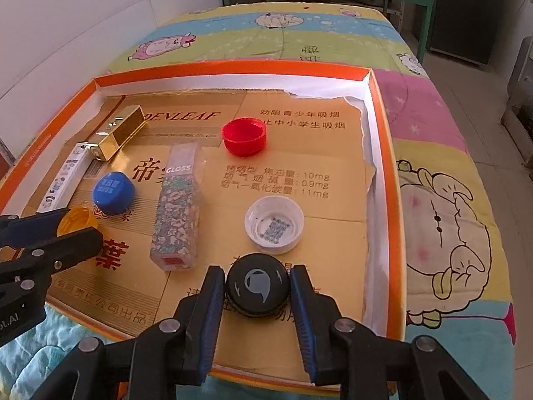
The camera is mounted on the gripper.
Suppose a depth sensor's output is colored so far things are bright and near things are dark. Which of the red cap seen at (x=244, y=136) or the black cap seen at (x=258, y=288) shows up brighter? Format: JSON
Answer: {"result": "the red cap"}
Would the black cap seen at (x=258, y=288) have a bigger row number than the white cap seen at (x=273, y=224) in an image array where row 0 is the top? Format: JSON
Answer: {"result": "yes"}
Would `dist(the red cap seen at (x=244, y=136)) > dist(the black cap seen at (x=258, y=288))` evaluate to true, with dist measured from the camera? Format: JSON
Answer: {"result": "yes"}
